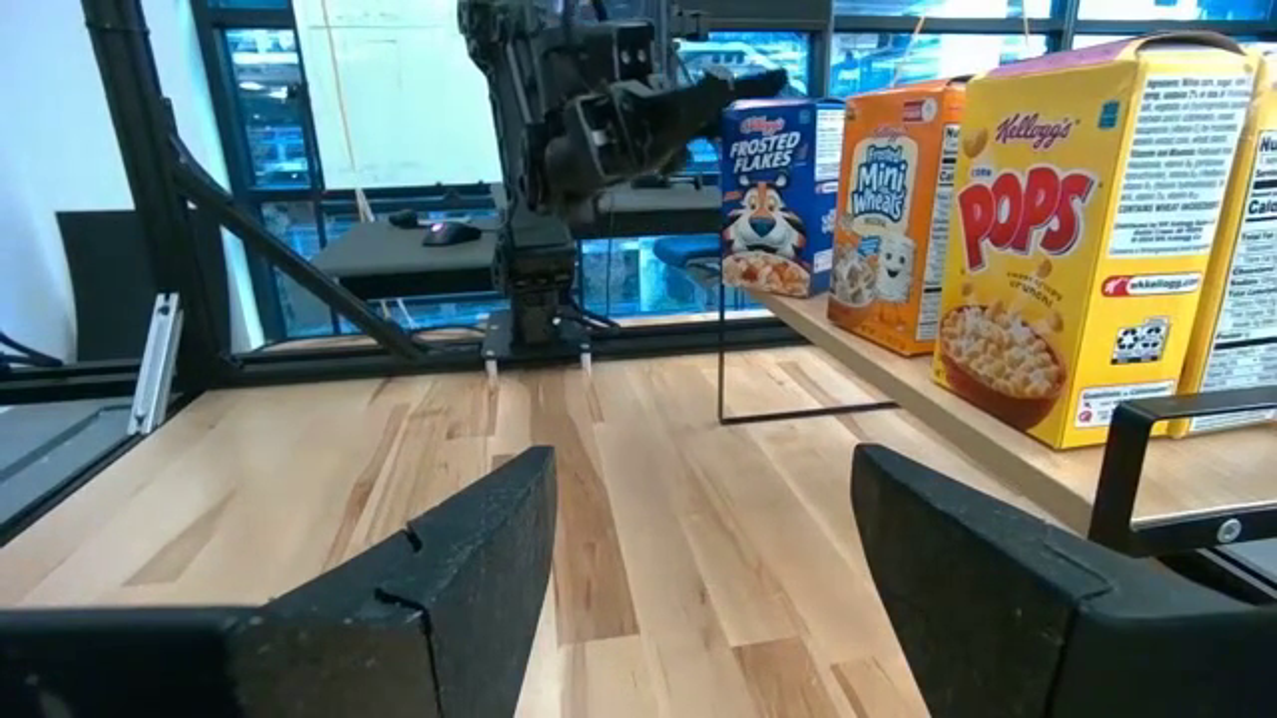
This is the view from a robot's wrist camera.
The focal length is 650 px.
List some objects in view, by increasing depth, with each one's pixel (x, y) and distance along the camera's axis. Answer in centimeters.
1. yellow cereal box: [1092, 182]; 19.1 cm
2. wooden shelf: [1228, 467]; 19.1 cm
3. yellow cereal box: [900, 150]; 29.5 cm
4. blue cereal box: [781, 158]; 41.6 cm
5. black desk: [378, 260]; 110.6 cm
6. black computer mouse: [437, 232]; 124.7 cm
7. whiteboard: [418, 108]; 302.0 cm

